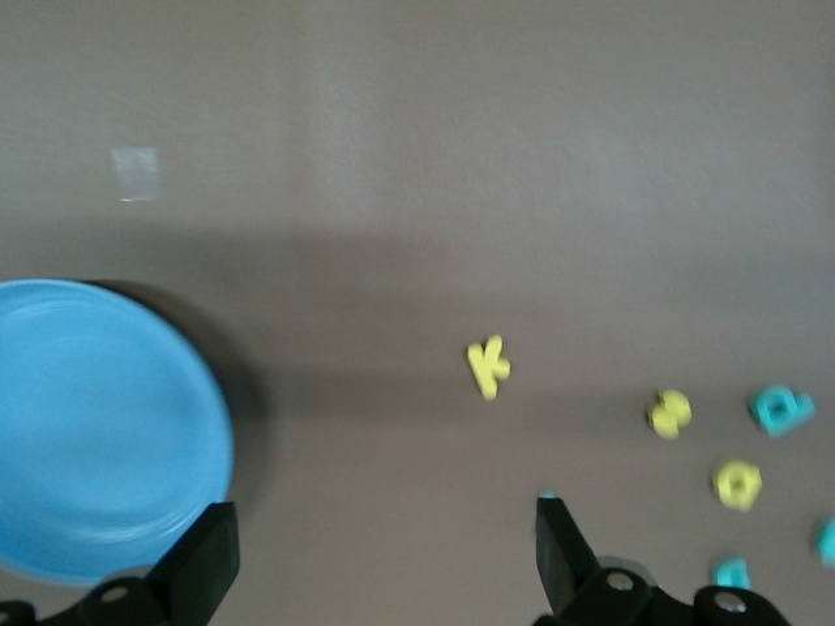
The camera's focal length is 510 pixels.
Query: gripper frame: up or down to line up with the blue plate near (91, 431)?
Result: Down
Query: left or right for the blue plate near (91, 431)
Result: Left
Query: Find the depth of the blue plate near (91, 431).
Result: 32.1 centimeters
